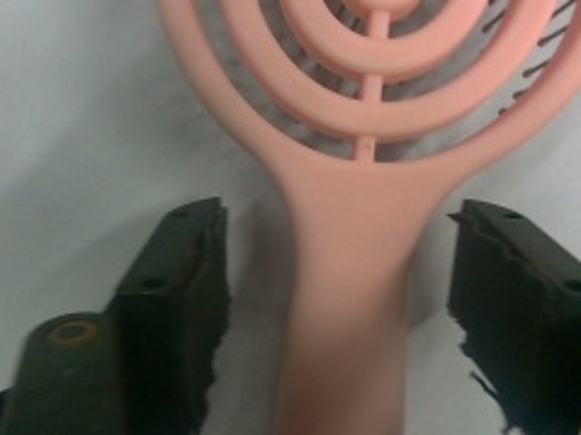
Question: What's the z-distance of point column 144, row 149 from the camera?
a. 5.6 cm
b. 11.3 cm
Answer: b.

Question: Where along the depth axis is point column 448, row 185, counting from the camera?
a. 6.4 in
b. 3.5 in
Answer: b.

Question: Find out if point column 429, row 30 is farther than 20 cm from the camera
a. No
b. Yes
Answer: a.

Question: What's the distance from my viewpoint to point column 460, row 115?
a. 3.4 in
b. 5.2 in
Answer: a.

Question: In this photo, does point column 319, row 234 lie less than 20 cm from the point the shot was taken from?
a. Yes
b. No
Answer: a.

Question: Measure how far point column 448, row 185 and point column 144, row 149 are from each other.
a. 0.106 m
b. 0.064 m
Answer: b.

